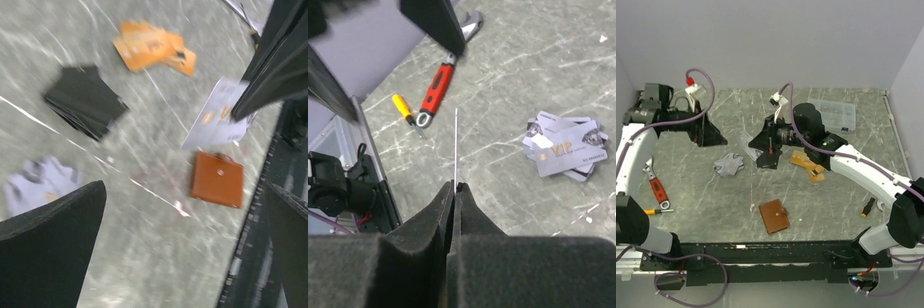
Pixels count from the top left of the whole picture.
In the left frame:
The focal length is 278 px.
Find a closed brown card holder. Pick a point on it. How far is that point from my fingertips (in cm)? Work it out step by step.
Where the fingertips would meet: pixel (183, 188), depth ~ 14.9 cm
Closed brown card holder: pixel (217, 179), depth ~ 47.5 cm
Forward = object depth - fingertip depth = 47.5 - 14.9 = 32.6 cm
Right of the fingertips ~ 4.5 cm
Down from the fingertips ~ 2.3 cm
Total distance = sqrt(forward**2 + right**2 + down**2) = sqrt(32.6**2 + 4.5**2 + 2.3**2) = 33.0 cm
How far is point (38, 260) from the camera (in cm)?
8.6
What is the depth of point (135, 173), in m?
0.41
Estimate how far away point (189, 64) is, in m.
0.52
